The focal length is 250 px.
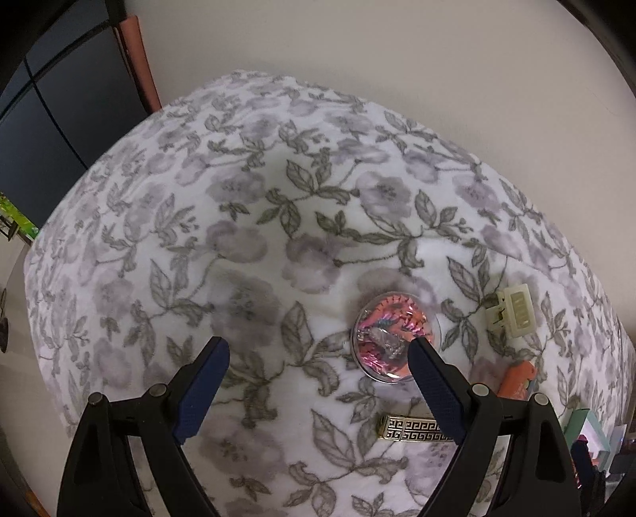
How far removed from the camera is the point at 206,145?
292mm

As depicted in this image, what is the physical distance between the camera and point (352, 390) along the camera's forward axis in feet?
0.580

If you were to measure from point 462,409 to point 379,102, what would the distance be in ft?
1.483

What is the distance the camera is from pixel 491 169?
0.924ft

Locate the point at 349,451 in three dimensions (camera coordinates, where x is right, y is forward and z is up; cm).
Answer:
(2.6, 15.6, -14.2)

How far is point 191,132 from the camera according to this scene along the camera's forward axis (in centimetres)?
31.1

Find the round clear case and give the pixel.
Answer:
(396,338)

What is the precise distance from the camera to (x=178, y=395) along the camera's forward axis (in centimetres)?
6.6

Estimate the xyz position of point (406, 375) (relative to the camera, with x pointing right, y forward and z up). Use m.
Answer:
(0.061, 0.150, -0.070)

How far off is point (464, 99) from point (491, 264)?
257mm

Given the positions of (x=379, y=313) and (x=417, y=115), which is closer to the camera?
(x=379, y=313)

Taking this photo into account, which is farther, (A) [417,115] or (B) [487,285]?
(A) [417,115]

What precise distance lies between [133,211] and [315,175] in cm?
24.2

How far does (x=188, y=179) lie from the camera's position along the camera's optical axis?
0.870 ft

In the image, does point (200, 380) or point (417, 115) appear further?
point (417, 115)

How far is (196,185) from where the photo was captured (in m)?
0.259

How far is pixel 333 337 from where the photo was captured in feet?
0.632

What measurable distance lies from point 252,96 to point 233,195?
259 mm
